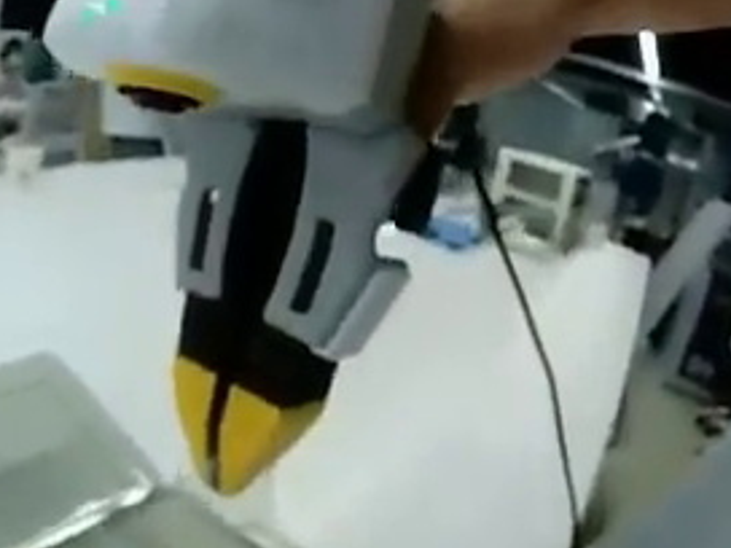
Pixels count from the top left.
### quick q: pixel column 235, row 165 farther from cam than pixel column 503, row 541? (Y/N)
N.

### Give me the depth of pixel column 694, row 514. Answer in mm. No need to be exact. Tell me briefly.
Roughly 267 mm.

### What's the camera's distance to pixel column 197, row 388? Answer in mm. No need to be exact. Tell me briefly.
Around 178 mm.

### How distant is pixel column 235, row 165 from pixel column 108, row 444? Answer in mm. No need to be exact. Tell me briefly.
Straight line: 194 mm.

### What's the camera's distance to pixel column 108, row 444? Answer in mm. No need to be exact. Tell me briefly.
Looks like 278 mm.

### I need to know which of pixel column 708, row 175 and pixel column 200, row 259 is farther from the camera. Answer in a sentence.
It would be pixel column 708, row 175.

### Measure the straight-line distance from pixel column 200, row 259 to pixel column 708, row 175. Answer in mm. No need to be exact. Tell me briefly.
roughly 4827 mm

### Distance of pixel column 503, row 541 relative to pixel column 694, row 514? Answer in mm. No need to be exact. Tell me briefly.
Around 135 mm, point to point.

